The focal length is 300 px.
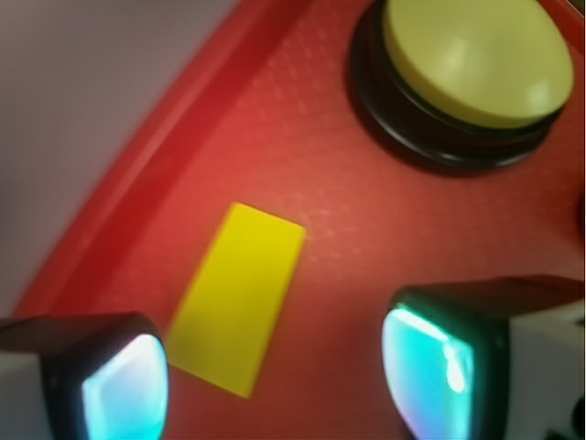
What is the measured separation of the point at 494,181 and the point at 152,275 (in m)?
0.141

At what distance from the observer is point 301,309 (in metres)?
0.111

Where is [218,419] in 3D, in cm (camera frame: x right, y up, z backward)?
(-2.2, -7.0, -10.6)

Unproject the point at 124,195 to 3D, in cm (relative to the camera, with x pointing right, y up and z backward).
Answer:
(-5.3, 1.0, -10.1)

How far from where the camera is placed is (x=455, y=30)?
0.093 metres

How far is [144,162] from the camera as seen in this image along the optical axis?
10.2cm

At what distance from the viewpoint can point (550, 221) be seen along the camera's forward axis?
0.379 ft

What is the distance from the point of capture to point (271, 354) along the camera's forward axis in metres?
0.109

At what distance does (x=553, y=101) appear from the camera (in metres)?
0.092

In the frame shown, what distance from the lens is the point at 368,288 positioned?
0.368 ft

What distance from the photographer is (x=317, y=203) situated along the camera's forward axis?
117 mm

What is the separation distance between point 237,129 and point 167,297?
7.1 cm

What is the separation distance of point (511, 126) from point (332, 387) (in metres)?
0.111

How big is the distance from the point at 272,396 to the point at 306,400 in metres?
0.012

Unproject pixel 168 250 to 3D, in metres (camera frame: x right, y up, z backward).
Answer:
(-0.042, -0.010, -0.114)

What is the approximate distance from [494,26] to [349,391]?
0.446 feet

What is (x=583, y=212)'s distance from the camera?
11.5 centimetres

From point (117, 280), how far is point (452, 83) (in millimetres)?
137
